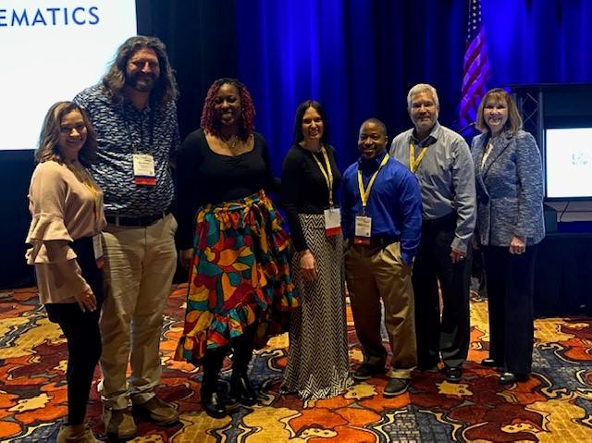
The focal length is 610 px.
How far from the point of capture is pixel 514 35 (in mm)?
5758

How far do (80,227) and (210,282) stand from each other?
2.09 feet

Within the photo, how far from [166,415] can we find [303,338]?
27.6 inches

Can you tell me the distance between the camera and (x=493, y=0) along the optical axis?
573 centimetres

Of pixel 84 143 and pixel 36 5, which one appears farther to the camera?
pixel 36 5

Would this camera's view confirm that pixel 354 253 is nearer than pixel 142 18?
Yes

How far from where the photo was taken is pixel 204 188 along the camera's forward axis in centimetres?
262

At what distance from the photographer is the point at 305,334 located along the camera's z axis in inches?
113

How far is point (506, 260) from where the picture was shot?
3.02m

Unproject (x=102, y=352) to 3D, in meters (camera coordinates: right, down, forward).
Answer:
(-0.79, 0.54, 2.51)

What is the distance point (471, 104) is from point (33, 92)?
3.75m

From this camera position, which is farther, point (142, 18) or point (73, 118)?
point (142, 18)

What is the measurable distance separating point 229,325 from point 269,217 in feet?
1.65

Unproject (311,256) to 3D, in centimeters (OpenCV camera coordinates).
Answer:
(7, 16, 278)

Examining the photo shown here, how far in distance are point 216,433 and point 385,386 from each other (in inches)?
35.2

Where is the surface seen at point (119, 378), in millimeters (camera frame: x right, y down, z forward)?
(-729, 651, 2537)

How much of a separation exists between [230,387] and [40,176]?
1364 millimetres

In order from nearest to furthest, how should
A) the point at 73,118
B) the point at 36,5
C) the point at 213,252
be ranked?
the point at 73,118 < the point at 213,252 < the point at 36,5

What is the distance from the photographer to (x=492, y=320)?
10.6ft

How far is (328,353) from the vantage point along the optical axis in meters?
2.93

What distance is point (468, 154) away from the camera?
9.70ft

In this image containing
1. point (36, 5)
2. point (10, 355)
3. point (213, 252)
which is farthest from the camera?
point (36, 5)

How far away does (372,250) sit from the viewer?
2914mm
